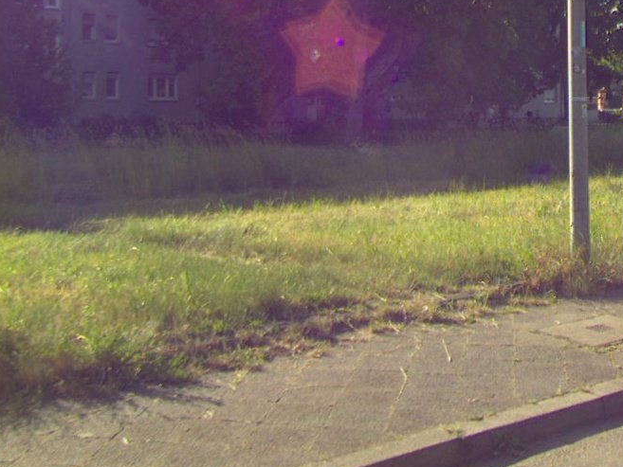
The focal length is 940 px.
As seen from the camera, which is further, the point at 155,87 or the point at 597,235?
the point at 155,87

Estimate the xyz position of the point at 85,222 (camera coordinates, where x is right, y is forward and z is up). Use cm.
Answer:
(-237, 1042, 14)

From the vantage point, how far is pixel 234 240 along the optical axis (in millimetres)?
9175

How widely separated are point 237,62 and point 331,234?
26.5 meters

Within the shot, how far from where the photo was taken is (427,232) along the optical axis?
8796 mm

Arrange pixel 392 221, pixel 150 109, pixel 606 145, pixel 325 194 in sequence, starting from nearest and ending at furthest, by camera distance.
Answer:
pixel 392 221, pixel 325 194, pixel 606 145, pixel 150 109

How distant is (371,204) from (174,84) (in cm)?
3890

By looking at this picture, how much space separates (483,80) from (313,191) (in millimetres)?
24030

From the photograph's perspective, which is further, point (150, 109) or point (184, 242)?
point (150, 109)

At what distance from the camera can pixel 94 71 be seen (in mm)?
45979

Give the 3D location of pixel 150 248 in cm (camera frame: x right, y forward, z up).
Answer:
(-130, 802, -10)

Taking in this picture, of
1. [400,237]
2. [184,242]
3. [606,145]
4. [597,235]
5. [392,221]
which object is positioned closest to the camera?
[597,235]

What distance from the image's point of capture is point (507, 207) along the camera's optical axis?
11.4 m

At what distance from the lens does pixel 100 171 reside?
15726 mm

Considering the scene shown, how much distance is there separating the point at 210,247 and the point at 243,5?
26988mm

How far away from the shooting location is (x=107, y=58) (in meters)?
46.2

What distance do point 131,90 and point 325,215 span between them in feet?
127

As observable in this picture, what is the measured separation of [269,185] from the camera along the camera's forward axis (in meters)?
14.6

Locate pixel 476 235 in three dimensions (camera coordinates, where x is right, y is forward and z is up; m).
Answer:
(1.44, 8.20, -0.02)

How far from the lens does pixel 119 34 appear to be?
153 ft

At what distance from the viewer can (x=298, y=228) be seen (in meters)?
9.59

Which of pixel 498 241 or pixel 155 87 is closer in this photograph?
pixel 498 241

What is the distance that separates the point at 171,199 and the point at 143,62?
118ft
